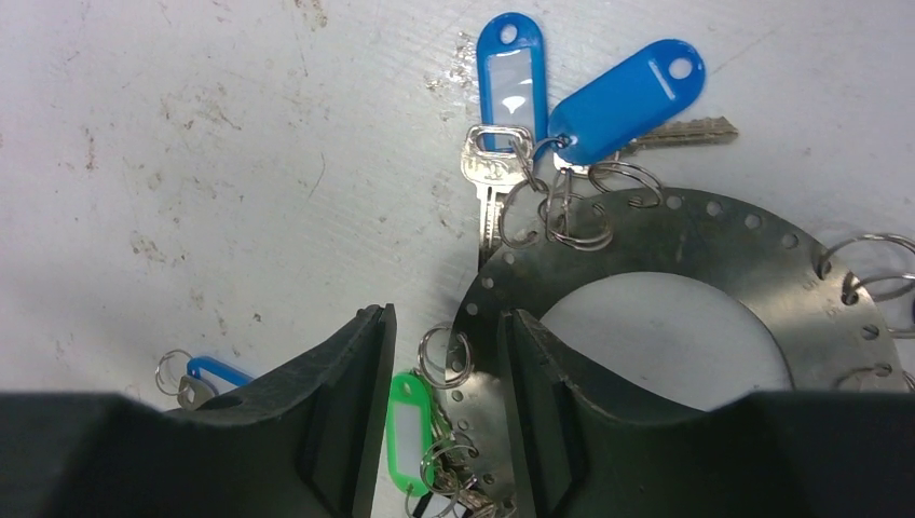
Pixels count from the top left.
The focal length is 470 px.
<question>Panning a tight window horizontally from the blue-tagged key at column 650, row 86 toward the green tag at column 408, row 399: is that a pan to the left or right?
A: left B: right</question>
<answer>A</answer>
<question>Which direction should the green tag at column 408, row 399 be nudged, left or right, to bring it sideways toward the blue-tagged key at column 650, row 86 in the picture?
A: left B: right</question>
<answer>B</answer>
